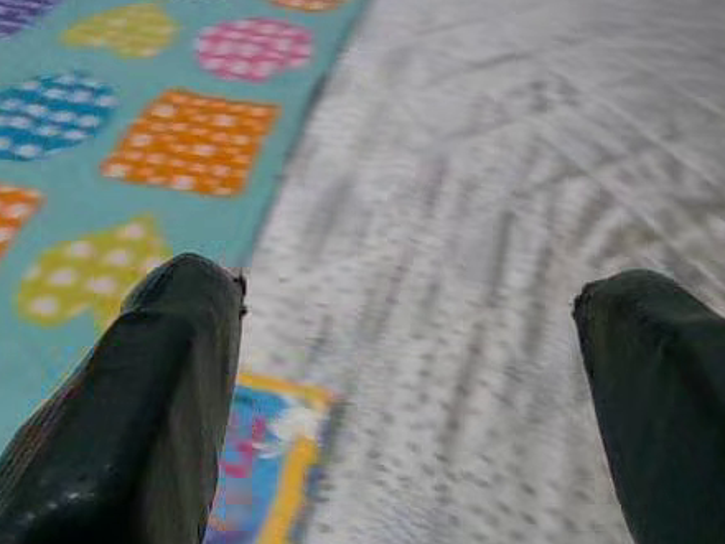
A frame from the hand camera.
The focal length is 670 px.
Pixel 513,40: less than 40 cm from camera? (Y/N)
N
I want to know how far pixel 119,119 is from pixel 384,337.
33.3 cm
Depth of pixel 391,127 from the viewer?
63.2 cm
